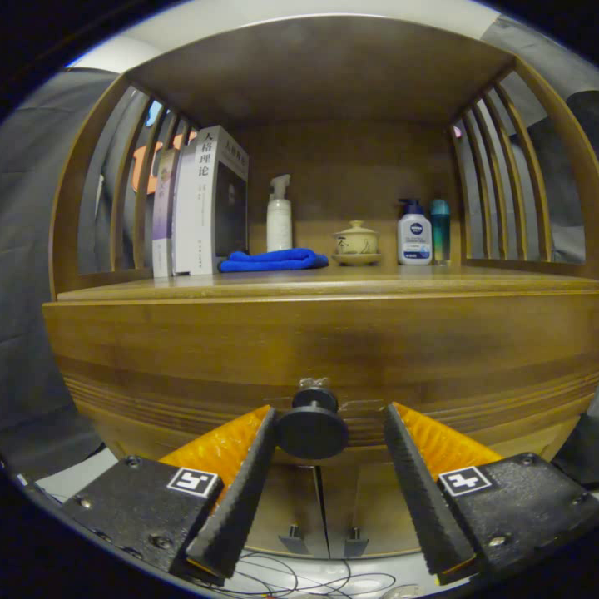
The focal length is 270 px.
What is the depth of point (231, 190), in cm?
37.5
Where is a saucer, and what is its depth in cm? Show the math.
Pixel: (358, 259)
Endpoints: (334, 259), (379, 259)
Span in pixels = 379 - 334 = 45 px
Physical span: about 6.9 cm
Depth = focal length * physical span / span in pixels = 270 * 6.9 / 45 = 41.4 cm
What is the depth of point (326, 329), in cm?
13.4
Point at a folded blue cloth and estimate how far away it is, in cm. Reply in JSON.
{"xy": [273, 261], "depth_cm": 33.7}
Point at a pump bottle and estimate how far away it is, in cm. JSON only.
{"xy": [413, 233], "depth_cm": 42.7}
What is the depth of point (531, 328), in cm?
13.0
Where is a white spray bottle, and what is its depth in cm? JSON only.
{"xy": [279, 214], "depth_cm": 42.1}
